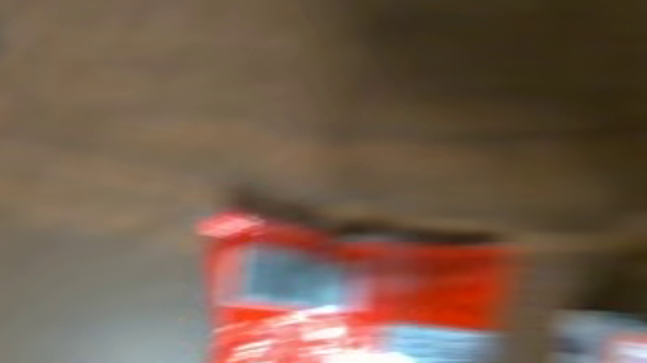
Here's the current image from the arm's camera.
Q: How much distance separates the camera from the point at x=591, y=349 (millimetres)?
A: About 217 mm
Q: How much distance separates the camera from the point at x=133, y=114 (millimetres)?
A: About 241 mm
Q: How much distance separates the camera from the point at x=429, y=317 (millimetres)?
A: About 210 mm
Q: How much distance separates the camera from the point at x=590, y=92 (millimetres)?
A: About 244 mm
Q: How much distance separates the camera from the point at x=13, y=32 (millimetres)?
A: About 243 mm
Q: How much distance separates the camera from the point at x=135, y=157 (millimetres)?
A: About 240 mm
